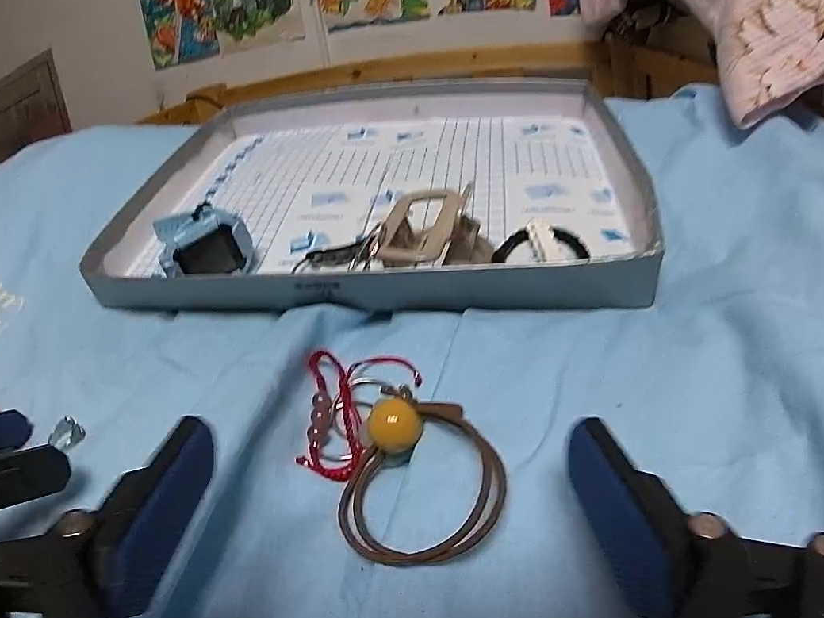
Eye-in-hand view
<question>Would pushing the yellow bead at x=393, y=425 to the right, as seen from the camera, move it toward the blue watch?
A: yes B: no</question>
<answer>B</answer>
<question>Making a collage where they overlap and the real depth order is kept, which of the blue watch or the yellow bead at x=393, y=425 goes in front?
A: the yellow bead B: the blue watch</question>
<answer>A</answer>
<question>Which way, leftward or rightward in the camera's view, must the yellow bead at x=393, y=425 be slid to knock into the blue watch?
A: rightward B: leftward</question>
<answer>B</answer>
<question>Reading the image line by line, starting at the top like a page of text, which of the yellow bead at x=393, y=425 or the blue watch comes later?
A: the yellow bead B: the blue watch</question>
<answer>A</answer>
<question>Would a small pan to the right move the grey tray at x=610, y=282 closer to the edge of the picture?
A: yes B: no</question>
<answer>B</answer>
<question>If pixel size alone were used to judge real size, would that method overestimate or underestimate the yellow bead at x=393, y=425 relative to the blue watch?
A: underestimate B: overestimate</question>
<answer>B</answer>
